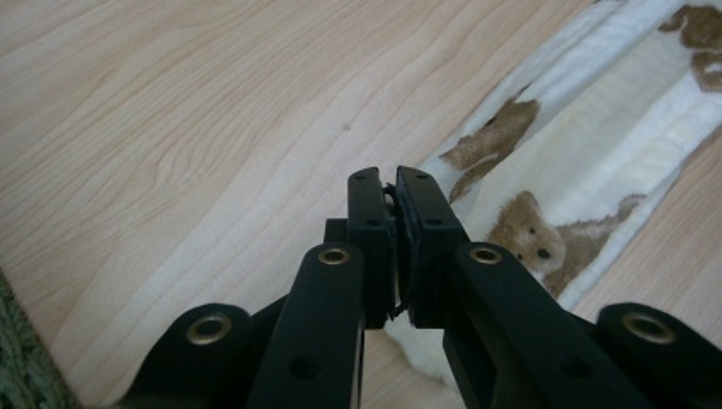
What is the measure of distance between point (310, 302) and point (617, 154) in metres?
0.172

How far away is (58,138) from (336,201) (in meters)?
0.150

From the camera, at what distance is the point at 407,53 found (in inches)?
7.89

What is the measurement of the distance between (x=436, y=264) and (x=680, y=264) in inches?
5.28

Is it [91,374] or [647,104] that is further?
[647,104]

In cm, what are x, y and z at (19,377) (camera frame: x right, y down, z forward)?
(-12.1, 6.1, 13.0)

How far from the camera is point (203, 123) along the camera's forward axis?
0.189 metres

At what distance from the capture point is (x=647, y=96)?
183mm

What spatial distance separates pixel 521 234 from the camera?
0.158 m

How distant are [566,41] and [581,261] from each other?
0.404 ft

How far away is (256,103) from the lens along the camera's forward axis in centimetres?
19.2

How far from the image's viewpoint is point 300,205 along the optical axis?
0.169m

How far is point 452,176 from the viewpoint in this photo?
0.559ft

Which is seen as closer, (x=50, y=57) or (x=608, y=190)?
(x=608, y=190)

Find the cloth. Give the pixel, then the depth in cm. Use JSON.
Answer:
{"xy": [596, 128], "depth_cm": 17.7}

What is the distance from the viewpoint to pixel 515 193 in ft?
0.544

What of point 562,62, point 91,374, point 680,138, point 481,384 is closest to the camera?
point 481,384

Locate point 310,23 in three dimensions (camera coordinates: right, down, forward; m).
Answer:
(-0.029, -0.105, 0.213)
